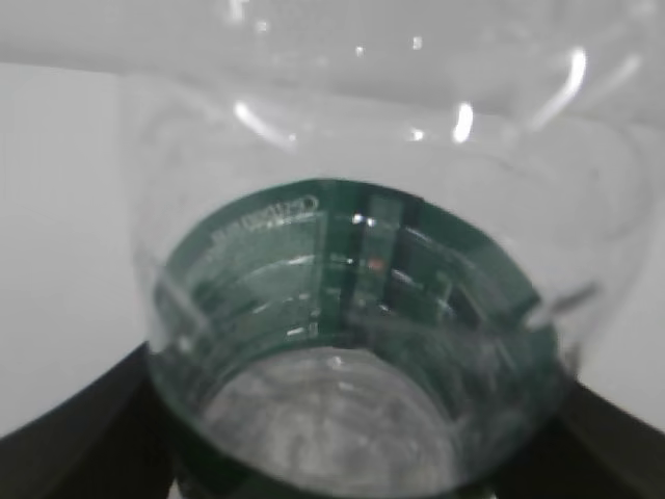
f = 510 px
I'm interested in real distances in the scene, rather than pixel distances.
straight-line distance the point at (548,21) to the point at (650,377): 0.25 meters
range to the point at (548,21): 0.33 meters
farther from lens, the point at (643,106) or the point at (14,75): the point at (643,106)
true distance the point at (14,75) to the point at (40,110): 0.05 meters
3D dist the point at (50,313) to the point at (643,106): 0.37 meters
depth of the point at (92,351): 0.16 meters
